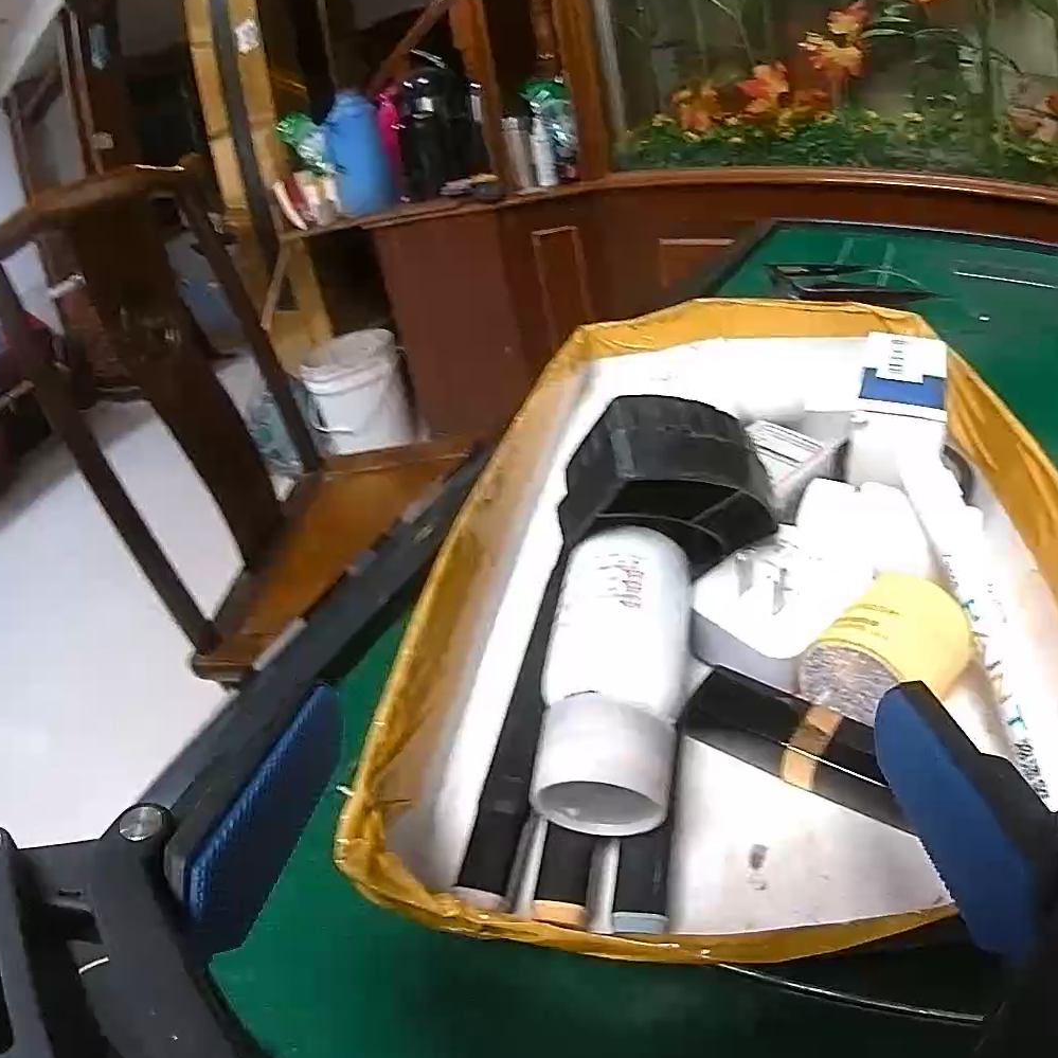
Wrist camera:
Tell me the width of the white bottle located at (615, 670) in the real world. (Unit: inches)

1.3 inches

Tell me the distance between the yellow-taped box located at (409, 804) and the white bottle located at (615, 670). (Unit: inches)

2.5 inches

